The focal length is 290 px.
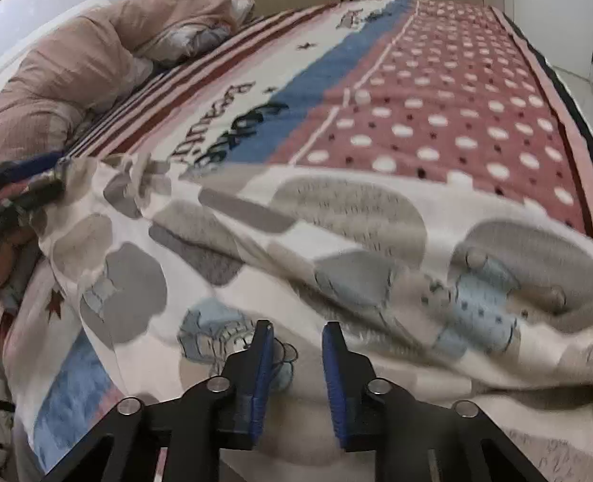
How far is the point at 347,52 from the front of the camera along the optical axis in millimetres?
419

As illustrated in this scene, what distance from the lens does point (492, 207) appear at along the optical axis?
0.145m

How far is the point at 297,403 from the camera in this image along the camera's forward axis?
112mm

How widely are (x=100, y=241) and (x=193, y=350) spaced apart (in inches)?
7.17

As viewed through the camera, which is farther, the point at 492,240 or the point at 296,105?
the point at 296,105

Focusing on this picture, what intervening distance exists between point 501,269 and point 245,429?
0.141 metres

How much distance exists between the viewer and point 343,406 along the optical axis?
7.1 centimetres

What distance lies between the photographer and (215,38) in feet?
2.612

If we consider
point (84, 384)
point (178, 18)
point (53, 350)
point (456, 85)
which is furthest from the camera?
point (178, 18)

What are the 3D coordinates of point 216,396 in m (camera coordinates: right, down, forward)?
(-0.022, 0.042, 0.070)

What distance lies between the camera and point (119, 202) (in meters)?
0.269

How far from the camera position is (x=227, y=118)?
36.0cm

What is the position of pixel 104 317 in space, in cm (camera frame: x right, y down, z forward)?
(-13.4, 5.2, 16.7)

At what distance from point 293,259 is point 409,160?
12.4 centimetres

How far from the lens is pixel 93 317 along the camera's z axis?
0.171 metres

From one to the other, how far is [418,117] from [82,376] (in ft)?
1.239

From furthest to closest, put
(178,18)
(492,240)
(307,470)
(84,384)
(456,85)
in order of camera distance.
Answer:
(178,18) > (456,85) > (84,384) > (492,240) > (307,470)

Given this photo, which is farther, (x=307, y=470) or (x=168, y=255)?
(x=168, y=255)

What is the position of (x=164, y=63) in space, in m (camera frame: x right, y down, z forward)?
(-0.442, -0.609, 0.788)

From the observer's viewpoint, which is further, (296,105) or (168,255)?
(296,105)

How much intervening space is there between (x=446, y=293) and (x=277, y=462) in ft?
0.368

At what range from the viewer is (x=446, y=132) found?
22.3cm

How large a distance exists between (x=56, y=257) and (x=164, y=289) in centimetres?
19.1
